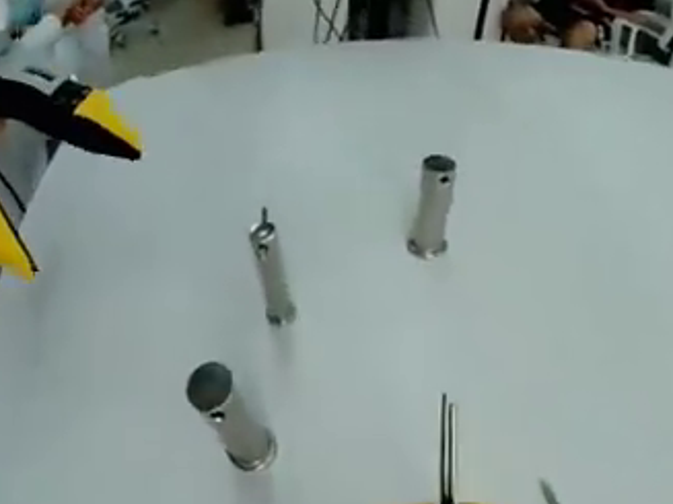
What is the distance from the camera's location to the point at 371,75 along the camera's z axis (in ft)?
1.58

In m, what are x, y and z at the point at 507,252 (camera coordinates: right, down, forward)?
(0.113, -0.002, 0.275)

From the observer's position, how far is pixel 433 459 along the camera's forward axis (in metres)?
0.18

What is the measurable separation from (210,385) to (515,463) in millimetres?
143

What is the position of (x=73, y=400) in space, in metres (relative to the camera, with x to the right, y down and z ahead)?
(-0.160, 0.078, 0.213)

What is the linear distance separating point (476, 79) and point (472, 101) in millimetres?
70

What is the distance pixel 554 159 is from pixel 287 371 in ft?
0.99

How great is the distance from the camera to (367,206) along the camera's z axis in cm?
31.1

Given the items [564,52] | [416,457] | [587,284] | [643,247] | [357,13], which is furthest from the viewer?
[357,13]

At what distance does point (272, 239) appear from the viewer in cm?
20.1

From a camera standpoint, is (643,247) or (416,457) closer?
(416,457)

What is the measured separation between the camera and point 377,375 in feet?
0.71

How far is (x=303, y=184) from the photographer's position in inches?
13.14

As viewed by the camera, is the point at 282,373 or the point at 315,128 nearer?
the point at 282,373

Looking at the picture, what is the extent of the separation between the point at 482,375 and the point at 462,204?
141 mm

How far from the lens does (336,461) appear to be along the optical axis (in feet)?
0.61

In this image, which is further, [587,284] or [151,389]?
[587,284]

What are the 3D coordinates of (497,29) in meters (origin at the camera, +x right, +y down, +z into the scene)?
(0.740, -1.155, 1.898)

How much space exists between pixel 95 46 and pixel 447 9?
5.443 feet

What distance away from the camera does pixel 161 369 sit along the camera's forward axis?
8.89 inches

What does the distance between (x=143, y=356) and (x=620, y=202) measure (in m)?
0.38

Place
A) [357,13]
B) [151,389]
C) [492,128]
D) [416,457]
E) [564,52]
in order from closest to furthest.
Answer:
[416,457], [151,389], [492,128], [564,52], [357,13]

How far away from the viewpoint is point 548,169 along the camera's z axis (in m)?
0.35
